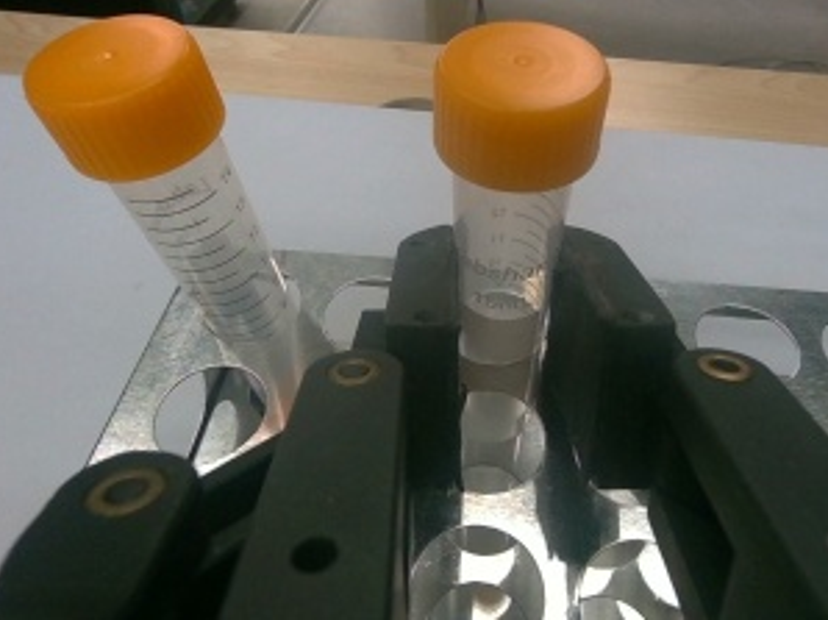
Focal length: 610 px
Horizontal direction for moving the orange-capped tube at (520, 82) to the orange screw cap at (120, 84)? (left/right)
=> left
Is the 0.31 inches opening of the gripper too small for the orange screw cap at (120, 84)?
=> yes
